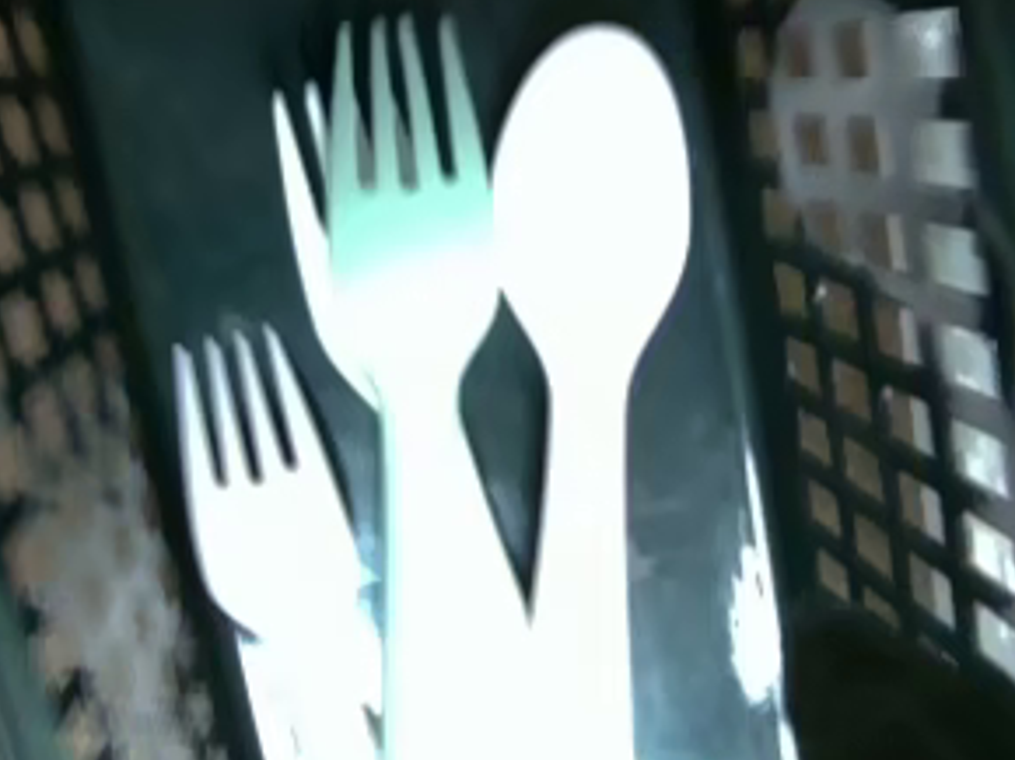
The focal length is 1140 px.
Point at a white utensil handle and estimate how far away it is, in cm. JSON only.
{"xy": [582, 632], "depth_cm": 19.8}
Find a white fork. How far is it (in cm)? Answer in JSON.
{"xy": [411, 211], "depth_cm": 18.9}
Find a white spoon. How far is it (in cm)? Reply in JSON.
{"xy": [589, 159], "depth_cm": 18.6}
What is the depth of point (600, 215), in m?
0.187
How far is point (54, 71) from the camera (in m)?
0.178
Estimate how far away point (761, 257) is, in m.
0.183
